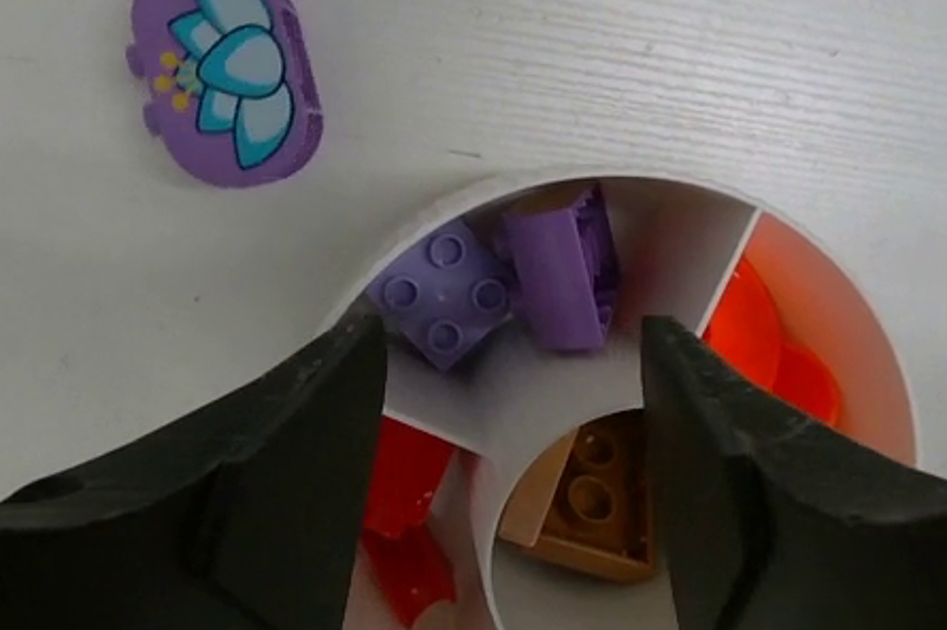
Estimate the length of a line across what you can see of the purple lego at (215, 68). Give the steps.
Real size ≈ 4.2 cm
Endpoints: (149, 85), (306, 47)
Size in pixels = √((306 − 149)² + (85 − 47)²) = 162 px
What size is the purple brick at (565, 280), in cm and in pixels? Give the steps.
Real size ≈ 3.3 cm
Endpoints: (550, 208), (581, 350)
Size in pixels = √((581 − 550)² + (350 − 208)²) = 145 px
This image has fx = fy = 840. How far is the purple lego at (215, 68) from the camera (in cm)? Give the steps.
Distance = focal length × real size / size in pixels = 840 × 4.2 / 162 = 21.8 cm
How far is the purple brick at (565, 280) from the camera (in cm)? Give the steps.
Distance = focal length × real size / size in pixels = 840 × 3.3 / 145 = 19.1 cm
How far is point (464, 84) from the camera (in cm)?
25.9
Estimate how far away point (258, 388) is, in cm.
10.5
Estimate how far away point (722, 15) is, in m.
0.269
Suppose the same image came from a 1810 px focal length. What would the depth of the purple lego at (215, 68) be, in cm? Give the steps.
Distance = focal length × real size / size in pixels = 1810 × 4.2 / 162 = 46.9 cm
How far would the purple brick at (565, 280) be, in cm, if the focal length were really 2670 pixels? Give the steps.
Distance = focal length × real size / size in pixels = 2670 × 3.3 / 145 = 60.8 cm
